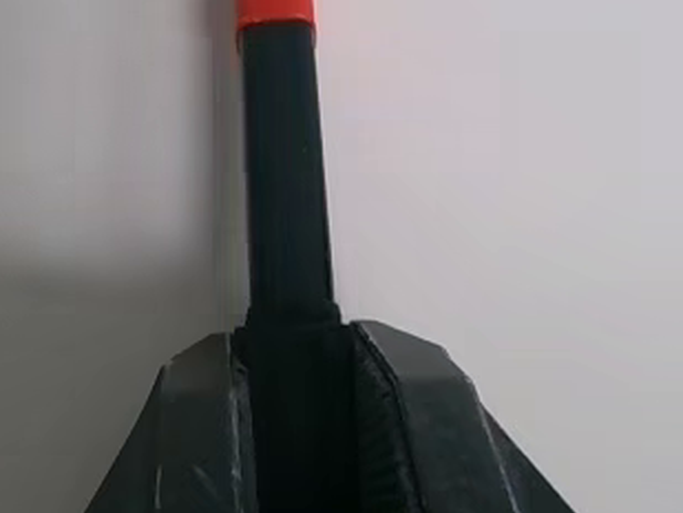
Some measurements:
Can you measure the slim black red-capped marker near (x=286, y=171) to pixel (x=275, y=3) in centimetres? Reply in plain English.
2.3 centimeters
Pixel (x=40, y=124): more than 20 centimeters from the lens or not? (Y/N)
N
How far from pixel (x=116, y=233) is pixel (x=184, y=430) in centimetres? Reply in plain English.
The distance is about 4.3 centimeters.
